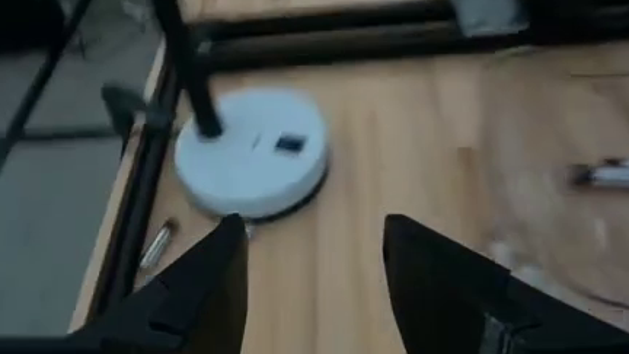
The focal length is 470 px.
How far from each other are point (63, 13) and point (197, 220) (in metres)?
2.20

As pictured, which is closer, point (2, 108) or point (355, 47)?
point (355, 47)

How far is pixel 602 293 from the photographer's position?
12.36 inches

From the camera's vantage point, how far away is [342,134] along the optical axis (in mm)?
412

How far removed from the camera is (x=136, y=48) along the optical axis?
78.31 inches

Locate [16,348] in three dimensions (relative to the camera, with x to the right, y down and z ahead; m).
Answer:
(-0.023, 0.013, 0.034)

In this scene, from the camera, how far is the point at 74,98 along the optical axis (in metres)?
1.80

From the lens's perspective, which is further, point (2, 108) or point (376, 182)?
point (2, 108)

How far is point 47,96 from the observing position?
5.985 feet

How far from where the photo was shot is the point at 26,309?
124.6 cm

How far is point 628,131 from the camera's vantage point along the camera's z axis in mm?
393

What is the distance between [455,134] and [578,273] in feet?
0.45

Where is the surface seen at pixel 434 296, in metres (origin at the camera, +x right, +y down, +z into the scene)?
(0.020, 0.020, 0.082)

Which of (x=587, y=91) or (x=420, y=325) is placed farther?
(x=587, y=91)

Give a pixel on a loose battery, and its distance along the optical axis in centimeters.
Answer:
[155, 245], 34.8 centimeters

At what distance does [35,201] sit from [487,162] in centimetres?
153.4

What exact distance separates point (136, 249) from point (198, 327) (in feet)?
1.01

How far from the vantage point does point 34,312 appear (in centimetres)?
123.9
